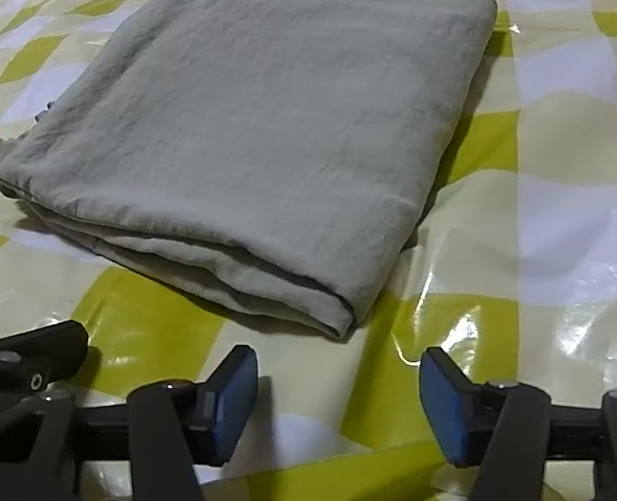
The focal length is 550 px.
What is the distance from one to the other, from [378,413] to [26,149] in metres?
0.185

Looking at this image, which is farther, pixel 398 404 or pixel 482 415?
pixel 398 404

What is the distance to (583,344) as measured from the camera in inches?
6.25

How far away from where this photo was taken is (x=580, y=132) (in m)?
0.216

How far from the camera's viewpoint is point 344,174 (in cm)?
20.8

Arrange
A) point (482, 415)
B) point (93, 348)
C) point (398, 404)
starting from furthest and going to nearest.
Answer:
point (93, 348)
point (398, 404)
point (482, 415)

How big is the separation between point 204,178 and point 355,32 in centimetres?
11.2

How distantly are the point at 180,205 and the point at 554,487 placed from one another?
155 mm

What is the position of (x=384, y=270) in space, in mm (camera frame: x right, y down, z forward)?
(25, 7, 180)

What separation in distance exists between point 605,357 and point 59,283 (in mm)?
197

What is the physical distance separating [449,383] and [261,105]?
0.170 meters

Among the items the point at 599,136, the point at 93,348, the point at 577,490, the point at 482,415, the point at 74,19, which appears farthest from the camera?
the point at 74,19

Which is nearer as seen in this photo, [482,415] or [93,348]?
[482,415]

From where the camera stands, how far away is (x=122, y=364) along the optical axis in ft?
0.590

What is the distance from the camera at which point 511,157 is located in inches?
8.24

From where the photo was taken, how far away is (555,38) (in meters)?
0.277

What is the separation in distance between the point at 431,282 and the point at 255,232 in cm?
6.1

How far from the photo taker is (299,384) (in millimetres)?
163

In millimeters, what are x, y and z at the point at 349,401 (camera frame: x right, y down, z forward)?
(12, 44, 156)

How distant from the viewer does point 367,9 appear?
0.274 m

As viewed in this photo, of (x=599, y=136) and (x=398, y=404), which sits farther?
(x=599, y=136)

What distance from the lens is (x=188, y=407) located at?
0.100 meters

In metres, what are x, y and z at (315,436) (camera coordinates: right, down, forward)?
(0.002, 0.052, 0.150)
